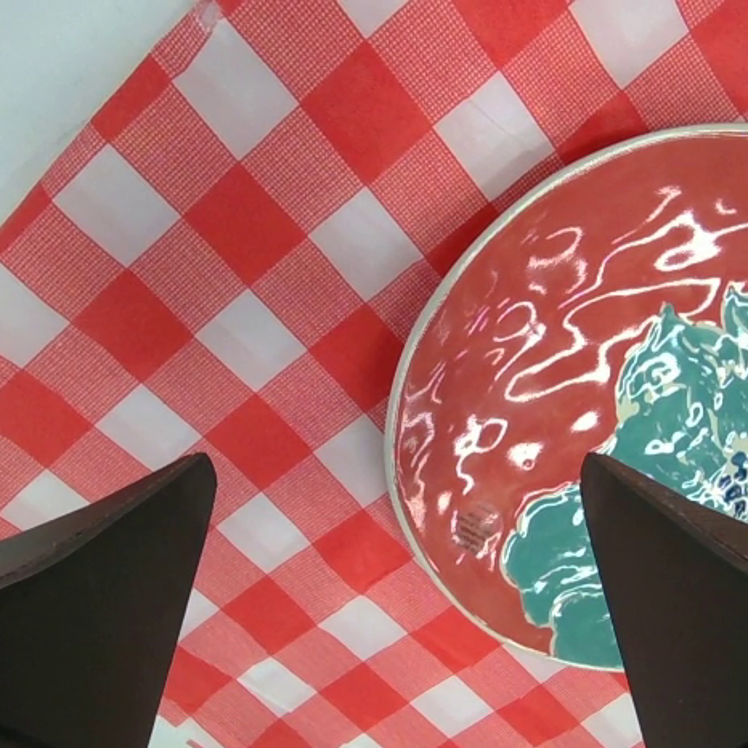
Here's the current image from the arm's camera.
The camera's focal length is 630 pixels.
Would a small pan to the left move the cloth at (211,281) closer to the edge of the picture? no
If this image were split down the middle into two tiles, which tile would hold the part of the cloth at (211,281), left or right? left
